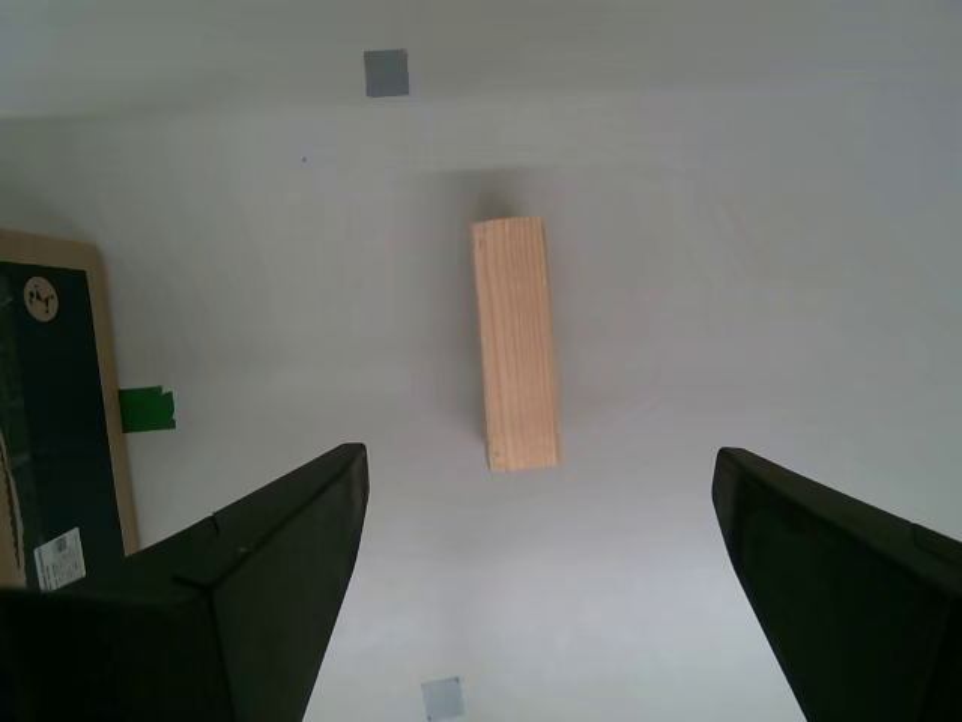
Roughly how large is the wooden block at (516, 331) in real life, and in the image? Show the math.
Actual span ≈ 12.3 cm
Opposite edges: (508, 218), (526, 469)
Apparent span = √((526 − 508)² + (469 − 218)²) = 252 px
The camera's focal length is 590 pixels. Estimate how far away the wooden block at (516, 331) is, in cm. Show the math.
Depth = focal length × actual span ÷ apparent span = 590 × 12.3 ÷ 252 = 28.8 cm
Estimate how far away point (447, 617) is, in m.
0.36
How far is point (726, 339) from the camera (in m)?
0.36
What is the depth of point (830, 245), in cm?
35.3
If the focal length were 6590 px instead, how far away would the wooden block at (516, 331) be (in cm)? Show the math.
Depth = focal length × actual span ÷ apparent span = 6590 × 12.3 ÷ 252 = 321.7 cm
